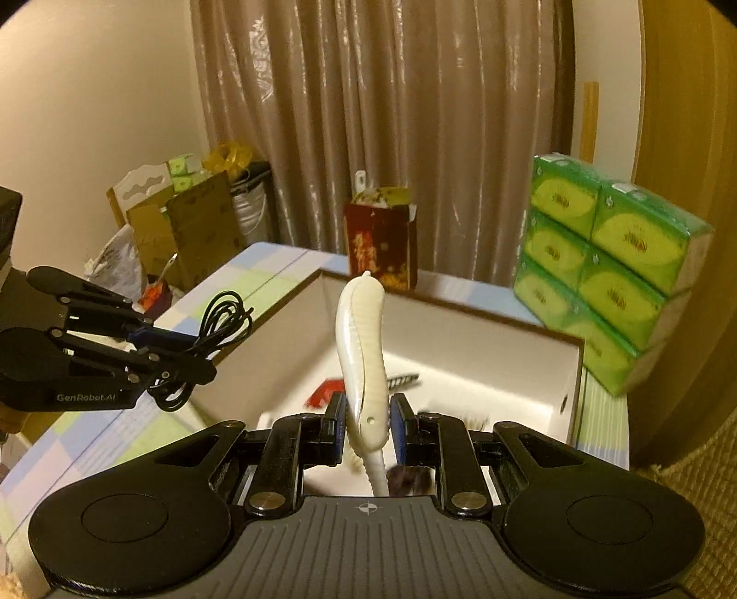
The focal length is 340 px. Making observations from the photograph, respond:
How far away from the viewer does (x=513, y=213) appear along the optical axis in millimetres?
1287

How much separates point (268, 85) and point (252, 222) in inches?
27.50

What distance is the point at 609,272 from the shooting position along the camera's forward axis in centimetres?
35.0

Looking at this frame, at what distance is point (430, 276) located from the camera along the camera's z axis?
0.635 meters

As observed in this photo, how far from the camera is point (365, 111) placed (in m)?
1.235

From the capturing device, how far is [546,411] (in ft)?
1.240

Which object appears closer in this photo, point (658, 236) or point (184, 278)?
point (658, 236)

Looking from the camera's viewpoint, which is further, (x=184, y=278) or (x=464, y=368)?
(x=184, y=278)

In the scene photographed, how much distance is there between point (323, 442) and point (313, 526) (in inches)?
1.67

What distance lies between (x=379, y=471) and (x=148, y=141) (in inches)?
79.12

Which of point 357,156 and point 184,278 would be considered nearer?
point 184,278

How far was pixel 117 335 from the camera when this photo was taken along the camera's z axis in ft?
0.600

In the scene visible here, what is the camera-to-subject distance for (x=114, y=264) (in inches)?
40.22

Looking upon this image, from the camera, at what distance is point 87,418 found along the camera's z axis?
404 millimetres

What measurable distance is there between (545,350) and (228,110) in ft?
6.457

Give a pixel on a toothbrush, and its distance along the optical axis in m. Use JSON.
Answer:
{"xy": [364, 350], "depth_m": 0.157}

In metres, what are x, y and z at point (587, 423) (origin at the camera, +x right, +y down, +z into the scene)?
(0.278, 0.131, 0.356)

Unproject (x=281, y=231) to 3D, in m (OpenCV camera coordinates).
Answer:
(-0.474, -0.485, 1.828)
